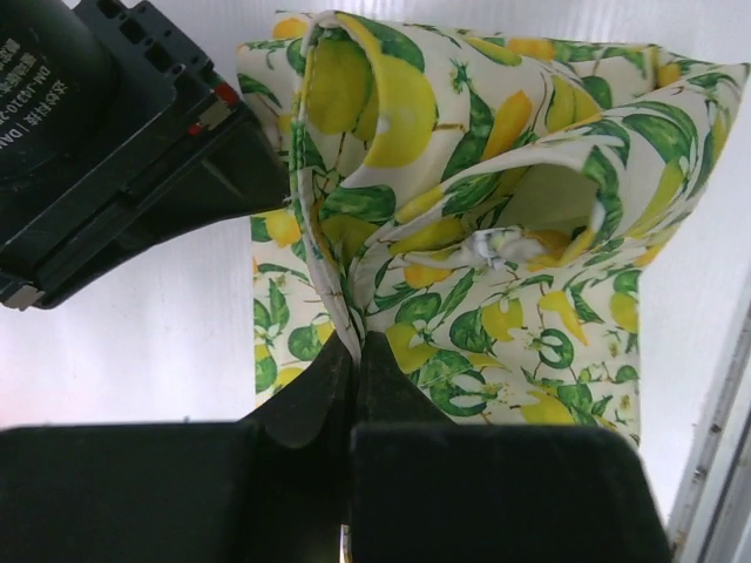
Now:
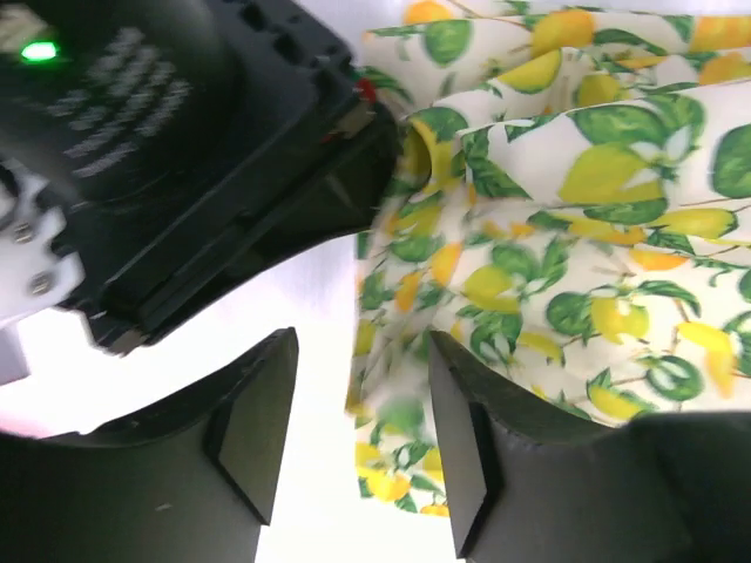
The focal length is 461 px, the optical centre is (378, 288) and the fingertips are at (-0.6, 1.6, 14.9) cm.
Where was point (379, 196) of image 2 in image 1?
[262, 183]
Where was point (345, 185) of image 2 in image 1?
[222, 171]
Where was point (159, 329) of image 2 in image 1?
[58, 291]
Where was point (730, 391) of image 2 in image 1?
[585, 339]
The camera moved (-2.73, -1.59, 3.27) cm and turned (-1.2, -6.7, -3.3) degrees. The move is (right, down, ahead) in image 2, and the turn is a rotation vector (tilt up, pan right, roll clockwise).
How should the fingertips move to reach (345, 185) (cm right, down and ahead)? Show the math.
In image 1: (222, 171)
Lens distortion: small
With the camera's turn undone = (222, 171) rotated by (1.2, 6.7, 3.3) degrees = (286, 157)
Parallax in x = 286 - 345 = -59 px
Pixels from centre = 286 - 378 = -92 px
Depth = (focal length * move right - pixels from centre * move ahead) / parallax = (461 * (-2.73) - (-92) * 3.27) / (-59) = (-1258.53 - (-300.84)) / (-59) = -957.69 / (-59) = 16.2 cm
Right of the camera = (x - centre x) * depth / focal length = (345 - 378) * 16.2 / 461 = -1.2 cm
Down from the camera = (y - centre y) * depth / focal length = (185 - 288) * 16.2 / 461 = -3.6 cm
Offset = (right, down, depth) - fingertips = (-1.2, -3.6, 16.2) - (-0.6, 1.6, 14.9) = (-0.6, -5.2, 1.3) cm
If I closed now, would that point be between the fingertips? no
